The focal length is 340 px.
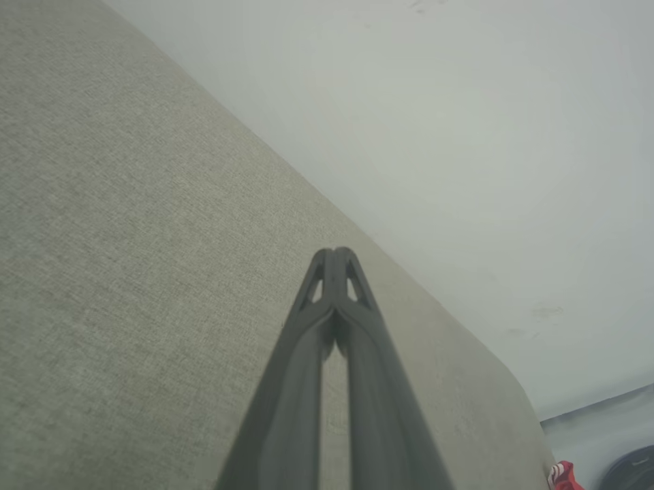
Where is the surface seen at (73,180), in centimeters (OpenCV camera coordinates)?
(-14.9, -3.8, 19.8)

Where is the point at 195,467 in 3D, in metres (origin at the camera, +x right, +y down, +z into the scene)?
(-0.063, 0.107, 0.164)

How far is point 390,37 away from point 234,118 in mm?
277

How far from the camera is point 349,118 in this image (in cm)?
55.9

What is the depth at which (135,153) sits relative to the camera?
24.4 cm

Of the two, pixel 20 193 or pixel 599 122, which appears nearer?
pixel 20 193

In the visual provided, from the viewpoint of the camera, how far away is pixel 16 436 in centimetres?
12.9

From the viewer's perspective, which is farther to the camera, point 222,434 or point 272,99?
point 272,99

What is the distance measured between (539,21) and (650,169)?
36.7 cm

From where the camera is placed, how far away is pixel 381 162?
600mm

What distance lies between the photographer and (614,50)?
46.5 centimetres

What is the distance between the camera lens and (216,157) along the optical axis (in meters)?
0.312

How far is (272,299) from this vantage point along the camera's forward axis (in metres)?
0.254

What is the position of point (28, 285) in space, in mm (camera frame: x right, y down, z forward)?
(-137, 19, 156)

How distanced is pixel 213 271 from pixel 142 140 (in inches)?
4.65

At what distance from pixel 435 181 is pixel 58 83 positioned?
1.787 feet

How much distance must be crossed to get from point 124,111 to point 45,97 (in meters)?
0.052

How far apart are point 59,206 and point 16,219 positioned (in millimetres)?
21

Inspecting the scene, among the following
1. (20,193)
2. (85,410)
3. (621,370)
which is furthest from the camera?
(621,370)

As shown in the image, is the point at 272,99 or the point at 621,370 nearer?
the point at 272,99

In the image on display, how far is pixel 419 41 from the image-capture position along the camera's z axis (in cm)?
48.2

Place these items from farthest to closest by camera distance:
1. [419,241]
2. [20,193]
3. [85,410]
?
[419,241]
[20,193]
[85,410]

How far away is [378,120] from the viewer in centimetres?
55.7
